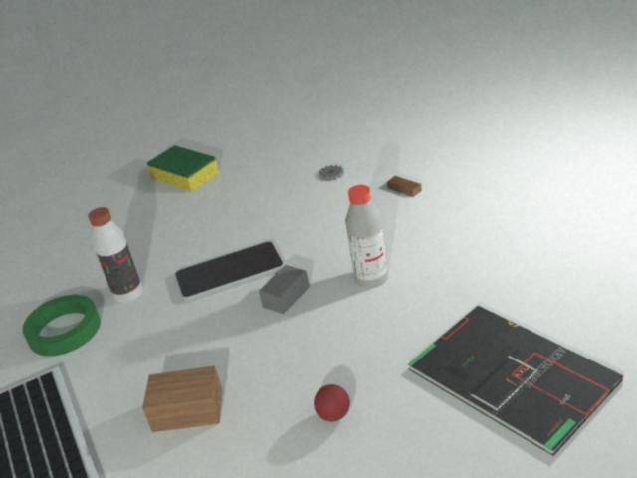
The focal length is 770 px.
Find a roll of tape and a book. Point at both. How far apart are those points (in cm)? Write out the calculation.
Roll of tape: at (67, 338), depth ≈ 105.3 cm
Book: at (517, 377), depth ≈ 89.3 cm
Difference in the image plane ≈ 57.7 cm
Depth difference = 105.3 - 89.3 = 16.0 cm
Distance = sqrt(difference in the image plane^2 + depth difference^2) = sqrt(57.7^2 + 16.0^2) = 59.9 cm
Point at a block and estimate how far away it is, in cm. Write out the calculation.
Position in the image: (284, 289)
Edge pixels: (266, 307), (303, 269)
Apparent size = sqrt((303 - 266)^2 + (307 - 269)^2) = 53 px
Real size ≈ 7.4 cm
Distance from the camera = focal length * real size / apparent size = 770 * 7.4 / 53 = 107.5 cm
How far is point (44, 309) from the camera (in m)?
1.11
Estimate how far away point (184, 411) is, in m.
0.90
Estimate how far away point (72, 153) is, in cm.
157.8
